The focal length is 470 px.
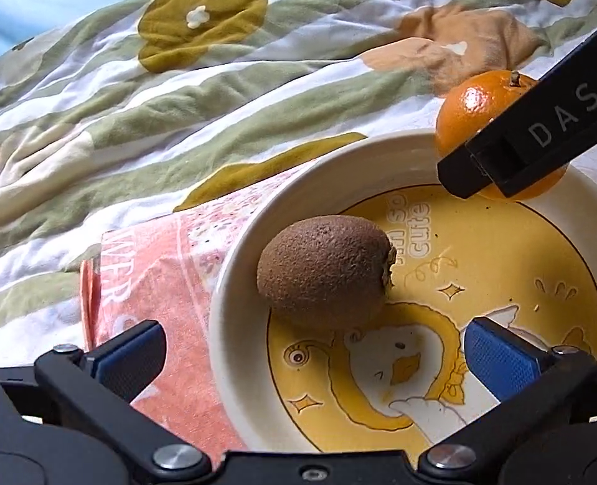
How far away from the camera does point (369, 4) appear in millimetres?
708

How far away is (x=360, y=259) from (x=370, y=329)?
0.040 m

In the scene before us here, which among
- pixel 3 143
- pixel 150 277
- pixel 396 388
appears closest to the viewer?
pixel 396 388

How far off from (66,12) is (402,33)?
98.4cm

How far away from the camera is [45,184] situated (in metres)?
0.675

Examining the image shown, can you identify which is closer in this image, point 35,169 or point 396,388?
point 396,388

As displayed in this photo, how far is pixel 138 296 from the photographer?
256mm

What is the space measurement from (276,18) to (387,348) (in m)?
0.674

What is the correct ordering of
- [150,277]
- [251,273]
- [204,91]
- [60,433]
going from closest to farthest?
[60,433]
[251,273]
[150,277]
[204,91]

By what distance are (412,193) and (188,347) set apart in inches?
5.67

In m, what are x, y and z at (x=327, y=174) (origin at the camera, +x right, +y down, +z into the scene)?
(0.015, -0.036, 0.241)

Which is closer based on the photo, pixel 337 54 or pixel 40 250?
pixel 40 250

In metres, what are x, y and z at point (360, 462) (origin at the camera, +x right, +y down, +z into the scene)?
(0.009, 0.033, 0.063)

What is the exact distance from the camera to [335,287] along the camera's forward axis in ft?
0.622

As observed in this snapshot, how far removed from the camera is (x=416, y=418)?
0.183m

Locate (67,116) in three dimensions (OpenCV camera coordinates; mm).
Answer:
(-421, -223, 750)

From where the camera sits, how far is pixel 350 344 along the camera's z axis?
210mm

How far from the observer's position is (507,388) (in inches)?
4.21

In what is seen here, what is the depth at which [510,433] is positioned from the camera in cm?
6.6

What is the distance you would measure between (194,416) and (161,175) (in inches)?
19.05

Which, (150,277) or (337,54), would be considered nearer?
(150,277)

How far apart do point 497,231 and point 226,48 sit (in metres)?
0.647

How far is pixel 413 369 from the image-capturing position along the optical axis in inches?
7.72
